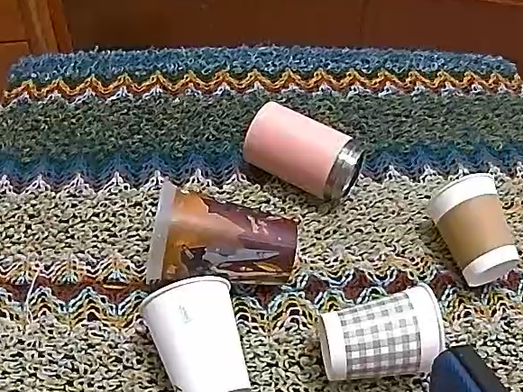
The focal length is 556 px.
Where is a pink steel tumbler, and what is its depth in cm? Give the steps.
Position in the image: (301, 149)
Edges: (248, 126), (354, 179)
Span in pixels = √((354 - 248)² + (179 - 126)²) = 119 px
Actual span ≈ 10.9 cm
Distance = focal length × actual span / span in pixels = 556 × 10.9 / 119 = 50.9 cm
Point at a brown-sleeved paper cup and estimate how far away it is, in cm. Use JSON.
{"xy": [473, 229], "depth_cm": 43.5}
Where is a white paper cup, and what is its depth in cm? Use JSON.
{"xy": [197, 342], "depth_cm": 38.0}
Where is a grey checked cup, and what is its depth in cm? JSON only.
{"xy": [382, 334], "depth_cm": 37.4}
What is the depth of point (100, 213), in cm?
52.6
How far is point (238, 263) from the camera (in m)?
0.431
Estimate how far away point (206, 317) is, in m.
0.388
